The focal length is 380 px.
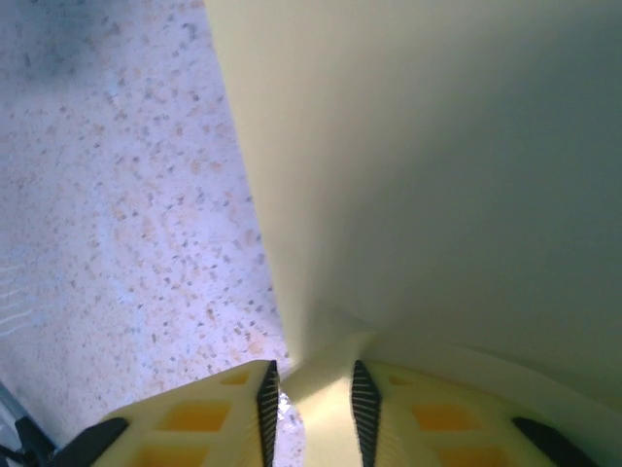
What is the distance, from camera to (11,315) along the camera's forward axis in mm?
301

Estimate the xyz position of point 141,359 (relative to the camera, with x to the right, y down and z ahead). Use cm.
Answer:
(-7.7, 5.5, 17.0)

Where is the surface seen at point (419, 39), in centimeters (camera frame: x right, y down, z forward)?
(1.8, -3.3, 6.4)

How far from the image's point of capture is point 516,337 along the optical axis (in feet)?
0.221

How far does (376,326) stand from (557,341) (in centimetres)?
3.5

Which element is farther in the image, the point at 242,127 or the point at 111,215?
the point at 111,215

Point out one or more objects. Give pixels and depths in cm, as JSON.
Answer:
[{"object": "sheet", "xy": [418, 175], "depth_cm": 7.0}]

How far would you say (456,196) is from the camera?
0.067 meters

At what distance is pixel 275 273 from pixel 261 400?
0.033 m

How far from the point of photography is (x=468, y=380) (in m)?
0.076

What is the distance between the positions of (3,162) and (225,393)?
218 millimetres

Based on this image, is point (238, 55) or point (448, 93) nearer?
point (448, 93)

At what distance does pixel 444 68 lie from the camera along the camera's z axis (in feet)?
0.205

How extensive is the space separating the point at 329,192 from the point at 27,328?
302 mm

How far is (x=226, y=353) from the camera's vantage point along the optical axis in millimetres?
127

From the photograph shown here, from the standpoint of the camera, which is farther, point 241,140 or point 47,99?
point 47,99

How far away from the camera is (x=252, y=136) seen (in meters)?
0.092

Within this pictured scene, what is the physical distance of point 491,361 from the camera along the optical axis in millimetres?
71
